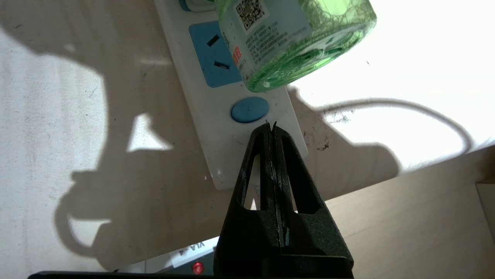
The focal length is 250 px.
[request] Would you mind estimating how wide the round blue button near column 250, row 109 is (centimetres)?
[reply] ~1.5 cm
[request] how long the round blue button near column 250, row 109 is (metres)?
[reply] ~0.025 m
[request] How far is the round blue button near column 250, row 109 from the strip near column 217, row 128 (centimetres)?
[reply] ~2.3 cm
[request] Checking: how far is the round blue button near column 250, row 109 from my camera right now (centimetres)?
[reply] ~14.9 cm
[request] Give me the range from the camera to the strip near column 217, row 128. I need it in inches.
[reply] ~5.6 in
